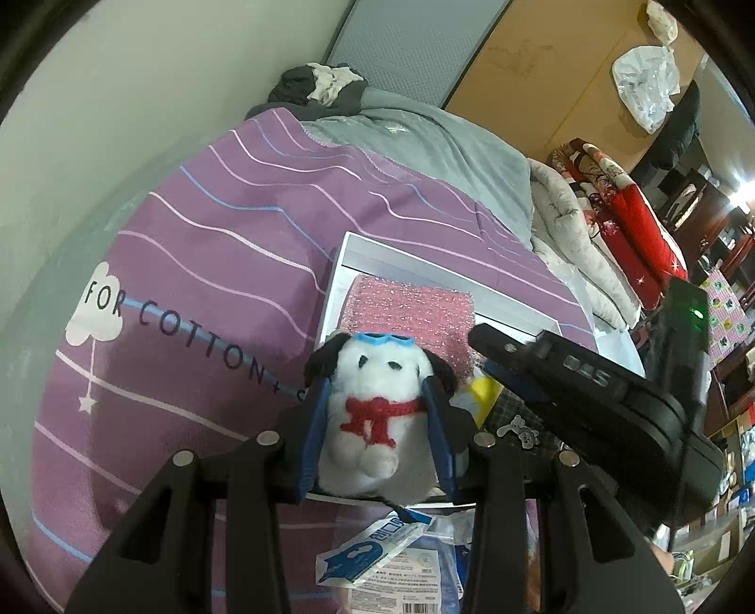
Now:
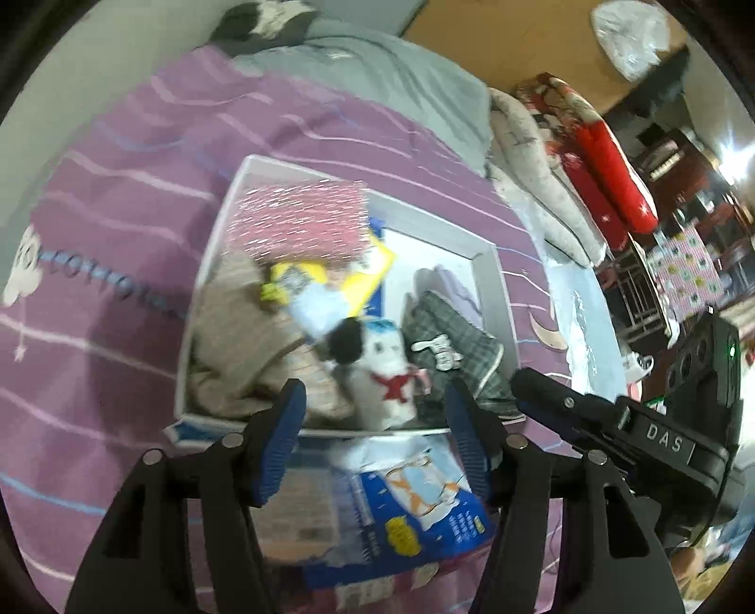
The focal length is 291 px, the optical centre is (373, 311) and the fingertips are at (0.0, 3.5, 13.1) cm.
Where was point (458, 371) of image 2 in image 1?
[539, 447]
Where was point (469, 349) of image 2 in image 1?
[540, 424]
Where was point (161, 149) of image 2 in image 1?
[254, 212]
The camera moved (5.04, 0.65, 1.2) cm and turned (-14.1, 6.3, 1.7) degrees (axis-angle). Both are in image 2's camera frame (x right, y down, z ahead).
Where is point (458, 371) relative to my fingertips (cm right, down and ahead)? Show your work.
Match in image 1: (539, 447)
Lens distortion: too large to triangulate
Estimated depth ≈ 19.6 cm
Right of the camera ≈ 6.0 cm
Down from the camera ≈ 4.3 cm
From the fingertips = (right, down, depth) - fingertips = (6.0, 4.3, 19.6) - (0.0, 3.5, 13.1) = (6.0, 0.8, 6.5) cm
Is that point where the fingertips would close? no
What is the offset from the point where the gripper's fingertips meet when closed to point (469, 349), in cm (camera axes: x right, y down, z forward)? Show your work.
Match in image 1: (540, 424)
Lens distortion: too large to triangulate
Estimated depth ≈ 20.3 cm
Right of the camera ≈ 7.0 cm
Down from the camera ≈ 2.8 cm
From the fingertips = (right, down, depth) - fingertips = (7.0, 2.8, 20.3) - (0.0, 3.5, 13.1) = (7.0, -0.7, 7.2) cm
Is that point where the fingertips would close? no
